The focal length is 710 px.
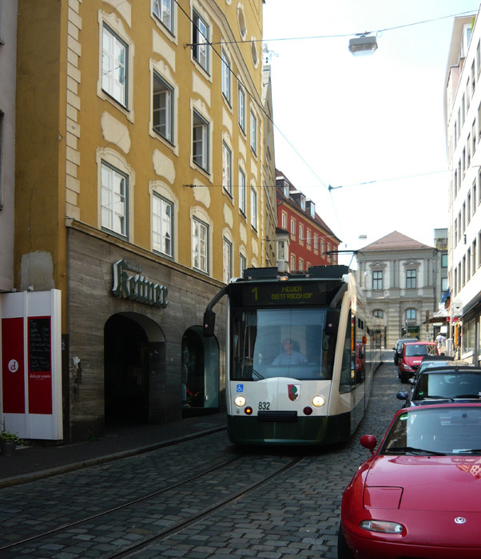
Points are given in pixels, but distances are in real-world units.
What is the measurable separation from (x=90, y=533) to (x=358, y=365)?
30.3 feet

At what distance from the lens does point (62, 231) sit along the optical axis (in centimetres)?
1353

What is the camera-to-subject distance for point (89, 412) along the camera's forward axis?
1406cm

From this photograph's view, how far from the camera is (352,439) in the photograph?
14.2 m

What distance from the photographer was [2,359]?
13859 millimetres

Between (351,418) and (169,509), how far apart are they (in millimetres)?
6017

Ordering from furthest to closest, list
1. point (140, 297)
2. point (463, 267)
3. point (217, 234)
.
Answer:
point (463, 267) → point (217, 234) → point (140, 297)

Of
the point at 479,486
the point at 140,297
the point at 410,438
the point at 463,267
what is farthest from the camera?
the point at 463,267

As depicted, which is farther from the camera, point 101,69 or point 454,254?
point 454,254

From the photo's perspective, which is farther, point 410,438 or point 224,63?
point 224,63

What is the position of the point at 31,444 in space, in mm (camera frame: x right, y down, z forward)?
(-3892, 3073, 13305)

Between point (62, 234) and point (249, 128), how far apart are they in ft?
61.1

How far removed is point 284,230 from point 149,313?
4049 centimetres

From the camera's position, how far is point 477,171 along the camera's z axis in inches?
1414

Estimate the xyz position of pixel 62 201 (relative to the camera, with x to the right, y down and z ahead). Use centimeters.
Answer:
(-339, -149, 1364)

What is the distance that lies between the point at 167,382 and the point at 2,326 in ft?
17.9

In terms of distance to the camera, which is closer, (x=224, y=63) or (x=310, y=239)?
(x=224, y=63)

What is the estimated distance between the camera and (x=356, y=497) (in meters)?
5.32

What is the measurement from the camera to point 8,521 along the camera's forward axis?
7.32m

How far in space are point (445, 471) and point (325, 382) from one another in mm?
6483

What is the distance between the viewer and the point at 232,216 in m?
26.3

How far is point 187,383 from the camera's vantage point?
22.7 meters

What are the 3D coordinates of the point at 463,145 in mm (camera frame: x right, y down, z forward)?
(13620, -8191, 43719)
